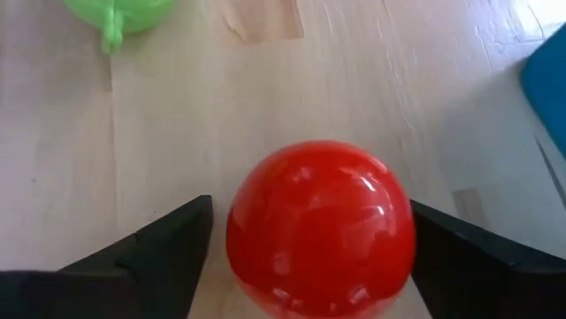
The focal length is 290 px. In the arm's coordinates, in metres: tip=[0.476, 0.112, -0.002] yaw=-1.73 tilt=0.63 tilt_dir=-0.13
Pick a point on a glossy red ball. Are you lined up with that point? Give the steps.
Glossy red ball: at (320, 225)
Where the gripper would land, going straight down: (308, 208)
Error right in the image ~ 0.000 m
Error up in the image ~ -0.008 m
Image right, in the arm's axes = (cos(yaw), sin(yaw)) = (cos(-1.73), sin(-1.73)) = (-0.159, -0.987)
Image up, in the arm's axes = (-sin(yaw), cos(yaw)) = (0.987, -0.159)
Move = error right * image right + error up * image up = 0.000 * (-0.159, -0.987) + (-0.008) * (0.987, -0.159) = (-0.008, 0.001) m
New position = tip + move = (0.476, 0.112) + (-0.008, 0.001) = (0.468, 0.113) m
Length of the move = sqrt((-0.008)**2 + 0.001**2) = 0.008 m
Lined up (within 0.02 m)? 0.008 < 0.02, so yes
